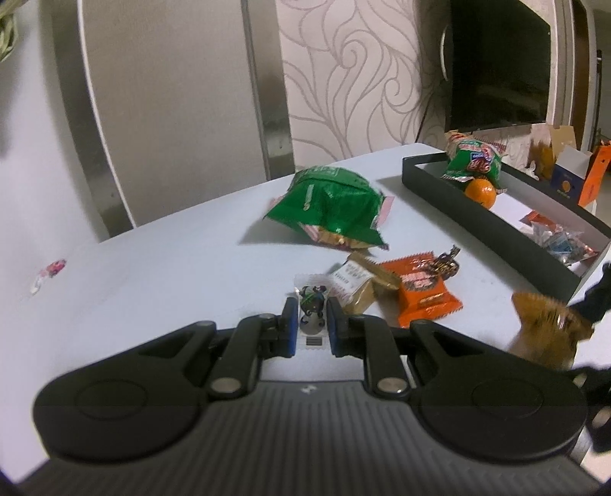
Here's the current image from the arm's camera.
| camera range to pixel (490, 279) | 23.4 cm |
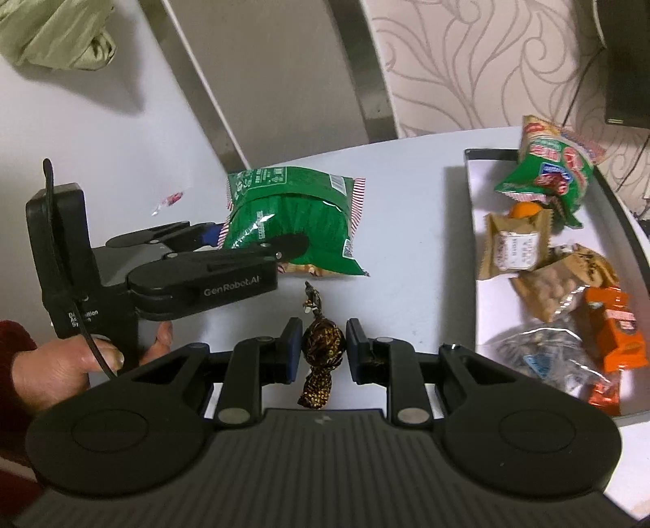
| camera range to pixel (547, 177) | 22.3 cm |
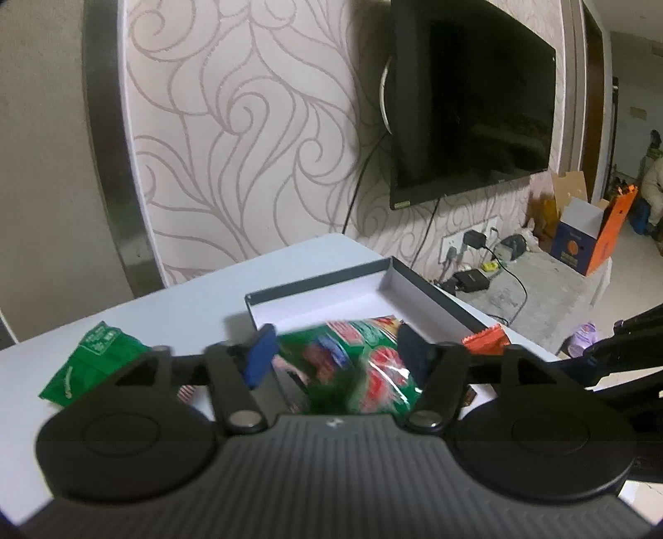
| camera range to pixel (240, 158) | 48.6 cm |
